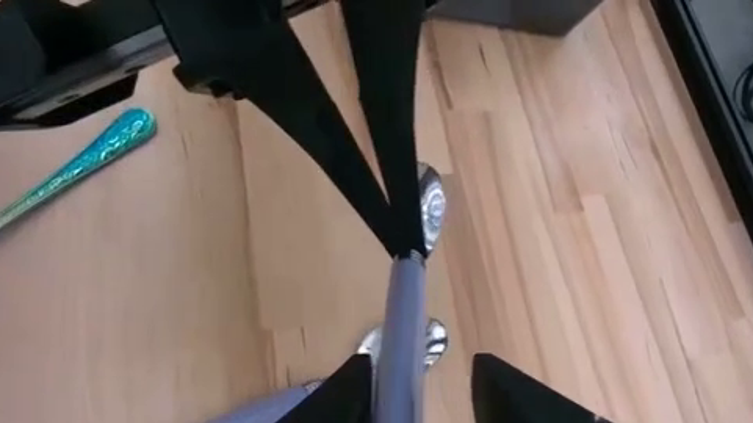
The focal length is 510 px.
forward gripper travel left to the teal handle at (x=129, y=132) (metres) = 0.188
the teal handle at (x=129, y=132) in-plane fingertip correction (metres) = 0.147 to the left and 0.037 up
